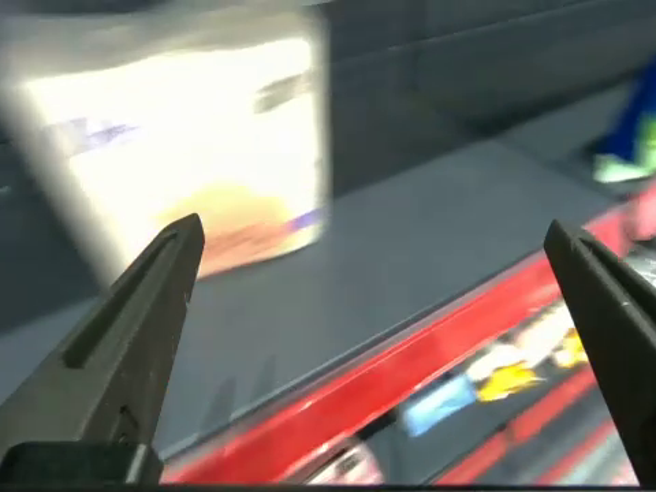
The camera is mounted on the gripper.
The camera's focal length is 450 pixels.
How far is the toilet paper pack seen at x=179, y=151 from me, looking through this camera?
~266 mm
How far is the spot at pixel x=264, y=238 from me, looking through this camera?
~330 mm
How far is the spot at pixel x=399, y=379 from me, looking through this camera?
~296 mm
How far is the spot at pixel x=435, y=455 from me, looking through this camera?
~634 mm
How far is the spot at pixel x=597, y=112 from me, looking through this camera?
~501 mm
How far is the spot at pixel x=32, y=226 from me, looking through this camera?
~395 mm
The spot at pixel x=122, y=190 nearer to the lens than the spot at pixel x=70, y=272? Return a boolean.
true
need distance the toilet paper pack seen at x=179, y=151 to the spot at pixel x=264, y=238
~91 mm
